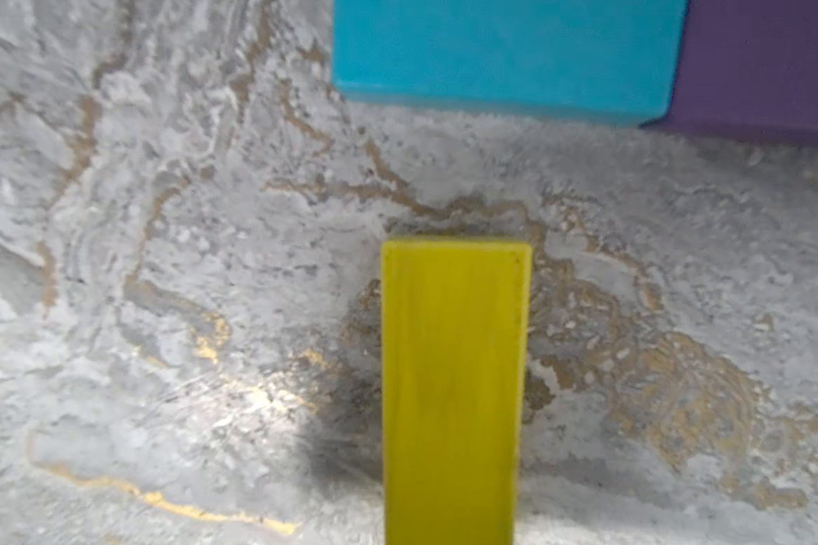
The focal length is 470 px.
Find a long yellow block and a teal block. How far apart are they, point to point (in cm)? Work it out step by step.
Long yellow block: pixel (453, 442), depth ≈ 9.3 cm
Teal block: pixel (510, 13), depth ≈ 8.2 cm
Offset across the image ≈ 7.3 cm
Depth offset = 9.3 - 8.2 = 1.1 cm
Total distance = √(offset across the image² + depth offset²) = √(7.3² + 1.1²) = 7.4 cm
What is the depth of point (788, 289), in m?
0.11
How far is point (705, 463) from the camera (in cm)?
11.6
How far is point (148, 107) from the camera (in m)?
0.10
